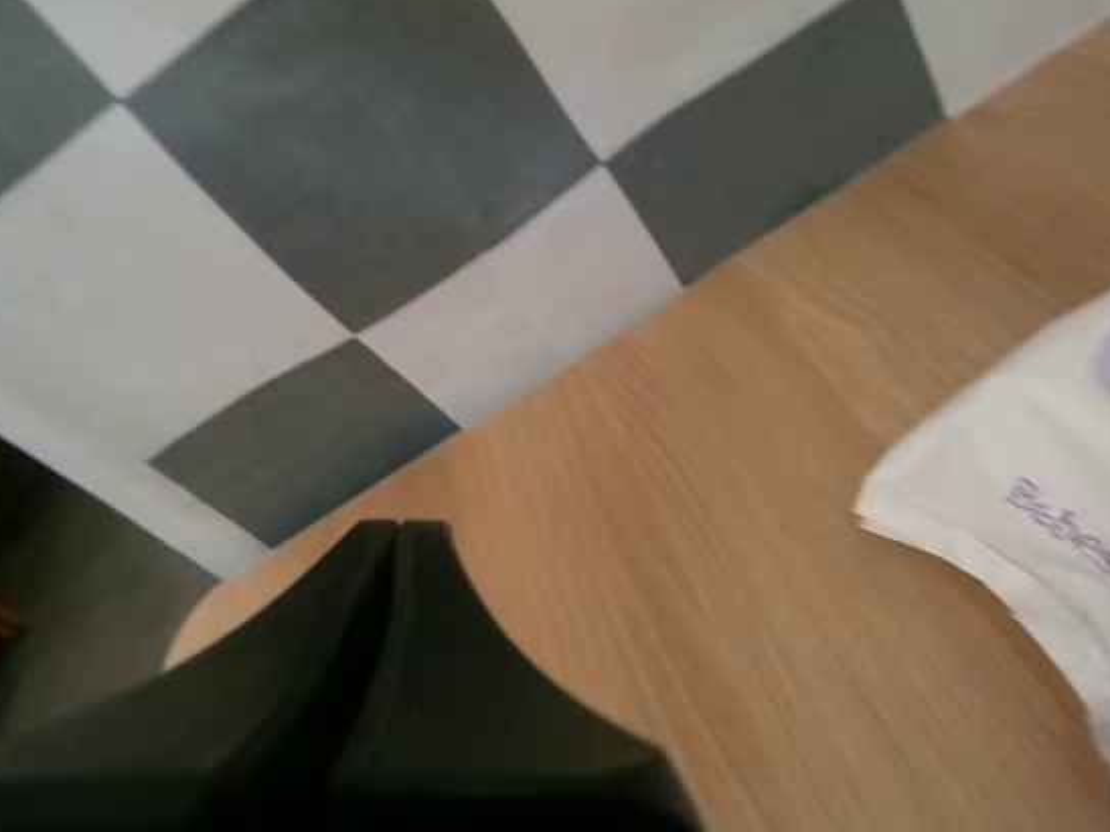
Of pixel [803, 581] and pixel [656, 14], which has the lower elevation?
pixel [803, 581]

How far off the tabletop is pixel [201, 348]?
18.7cm

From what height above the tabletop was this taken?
29.1cm

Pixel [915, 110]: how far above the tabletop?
1.8cm

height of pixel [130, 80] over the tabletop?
31.0cm

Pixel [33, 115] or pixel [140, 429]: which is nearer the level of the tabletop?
pixel [140, 429]

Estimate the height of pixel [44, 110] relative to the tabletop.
32.5cm

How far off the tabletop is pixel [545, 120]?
16.1cm

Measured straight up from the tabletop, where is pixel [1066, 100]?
0.0cm

